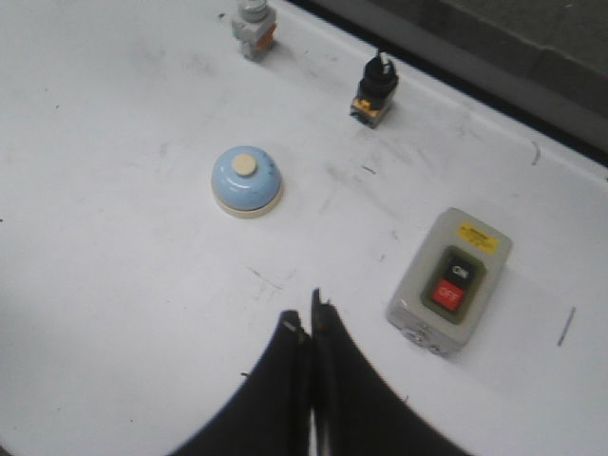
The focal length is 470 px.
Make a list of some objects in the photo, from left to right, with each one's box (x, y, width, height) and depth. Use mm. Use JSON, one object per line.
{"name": "blue round push button", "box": [212, 145, 70, 73], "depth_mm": 385}
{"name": "gray switch box", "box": [387, 208, 125, 147], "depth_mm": 334}

